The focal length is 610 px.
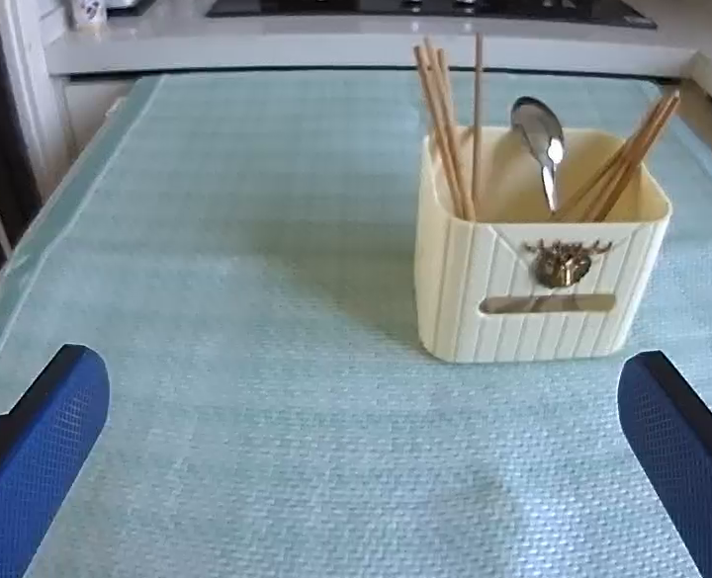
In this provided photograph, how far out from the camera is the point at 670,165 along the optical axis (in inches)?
25.44

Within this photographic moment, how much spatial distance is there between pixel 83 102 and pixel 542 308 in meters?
0.791

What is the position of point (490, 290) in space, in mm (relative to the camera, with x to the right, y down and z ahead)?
(85, 2, 384)

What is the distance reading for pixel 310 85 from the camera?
0.790 m

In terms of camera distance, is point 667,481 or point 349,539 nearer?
point 667,481

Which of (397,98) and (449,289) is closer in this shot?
(449,289)

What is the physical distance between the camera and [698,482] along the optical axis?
0.268ft

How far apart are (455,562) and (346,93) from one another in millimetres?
616

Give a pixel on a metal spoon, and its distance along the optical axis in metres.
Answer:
(544, 144), 0.435 metres

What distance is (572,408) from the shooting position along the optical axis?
0.397m

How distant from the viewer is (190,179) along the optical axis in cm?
61.9

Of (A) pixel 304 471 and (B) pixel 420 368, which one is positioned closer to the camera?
(A) pixel 304 471

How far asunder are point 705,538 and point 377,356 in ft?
1.199

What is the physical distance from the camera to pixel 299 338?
45.4 cm

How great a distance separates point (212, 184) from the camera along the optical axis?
612 mm

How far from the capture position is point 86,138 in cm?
92.2

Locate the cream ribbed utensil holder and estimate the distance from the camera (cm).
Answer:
(539, 288), 38.2 cm

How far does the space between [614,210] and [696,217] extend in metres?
0.223

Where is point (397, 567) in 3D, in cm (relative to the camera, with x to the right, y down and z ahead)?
(2.2, 15.8, 31.8)
